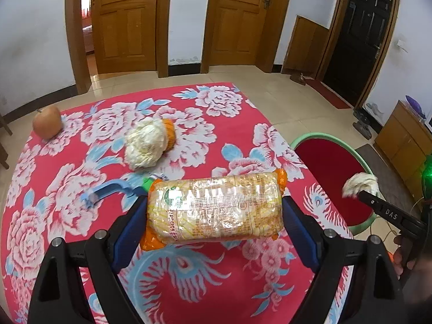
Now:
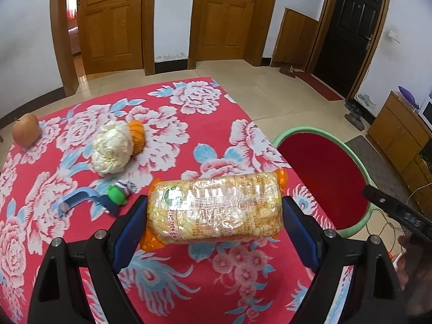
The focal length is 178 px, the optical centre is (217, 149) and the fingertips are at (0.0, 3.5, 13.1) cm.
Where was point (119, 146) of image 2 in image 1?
[157, 141]
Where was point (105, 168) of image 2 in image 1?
[140, 161]
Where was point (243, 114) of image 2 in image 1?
[264, 118]
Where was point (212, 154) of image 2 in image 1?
[238, 153]
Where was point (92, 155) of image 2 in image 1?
[126, 149]
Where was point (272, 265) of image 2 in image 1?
[293, 253]
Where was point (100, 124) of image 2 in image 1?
[127, 121]
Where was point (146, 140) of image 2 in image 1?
[176, 138]
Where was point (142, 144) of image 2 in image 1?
[173, 141]
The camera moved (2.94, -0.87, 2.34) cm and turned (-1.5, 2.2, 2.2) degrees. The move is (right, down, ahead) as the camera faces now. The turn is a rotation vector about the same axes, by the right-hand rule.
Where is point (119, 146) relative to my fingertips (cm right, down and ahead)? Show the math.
Match in image 1: (157, 141)
Lens distortion: too large to triangulate
Depth ≈ 18.2 cm
Right of the camera ≈ -11.2 cm
Down from the camera ≈ -0.4 cm
From the fingertips = (right, down, depth) − fingertips = (-11.2, -0.4, 18.2) − (0.0, 3.5, 13.1) = (-11.2, -3.9, 5.1) cm
If I closed now, would that point be between the fingertips? no
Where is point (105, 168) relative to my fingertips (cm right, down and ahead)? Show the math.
Match in image 1: (140, 161)
Lens distortion: too large to triangulate
Depth ≈ 17.9 cm
Right of the camera ≈ -13.3 cm
Down from the camera ≈ 2.3 cm
From the fingertips = (right, down, depth) − fingertips = (-13.3, 2.3, 17.9) − (0.0, 3.5, 13.1) = (-13.3, -1.2, 4.8) cm
If I closed now, would that point be between the fingertips? no
